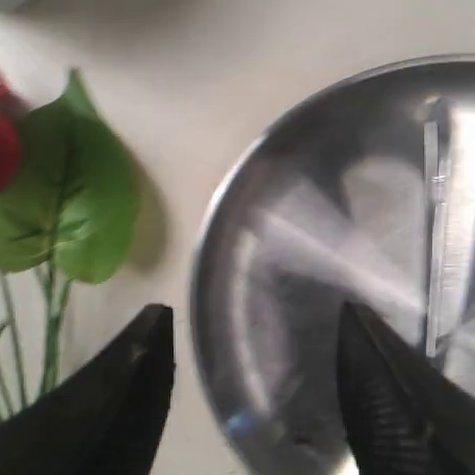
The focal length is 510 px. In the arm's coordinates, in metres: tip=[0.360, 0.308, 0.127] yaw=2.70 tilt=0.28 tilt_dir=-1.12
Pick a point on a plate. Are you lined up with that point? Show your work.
Plate: at (321, 220)
Spot straight below the gripper: (313, 225)
Offset right in the picture ≈ 0.004 m
Offset up in the picture ≈ 0.003 m
Picture right, in the arm's axes = (cos(yaw), sin(yaw)) = (cos(2.70), sin(2.70)) = (-0.904, 0.427)
Picture up, in the arm's axes = (-sin(yaw), cos(yaw)) = (-0.427, -0.904)
Move = offset right · picture right + offset up · picture up = 0.004 · (-0.904, 0.427) + 0.003 · (-0.427, -0.904) = (-0.005, -0.001) m
Goal = tip + move = (0.360, 0.308) + (-0.005, -0.001) = (0.355, 0.307) m
Length of the move = √((-0.005)² + (-0.001)²) = 0.005 m
Lined up (within 0.02 m)? 0.005 < 0.02, so yes
